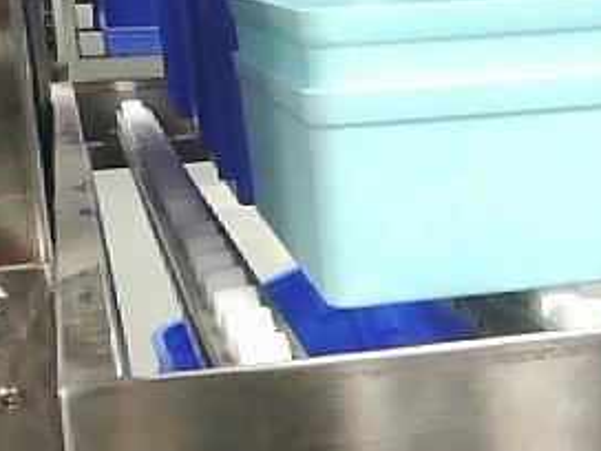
- Compared with the surface at (157, 429), is the surface at (396, 195) farther from the camera? (Y/N)
= Y.
- Tell me the distance from the viewpoint to the surface at (237, 390). Report lengths in cm. Just the number.
= 36.5
- Tell which is farther away: the surface at (440, 237) or the surface at (228, 120).
= surface at (228, 120)
- For this image, determine the depth of the surface at (82, 425). Report lengths in cm. Just the number.
= 36.2
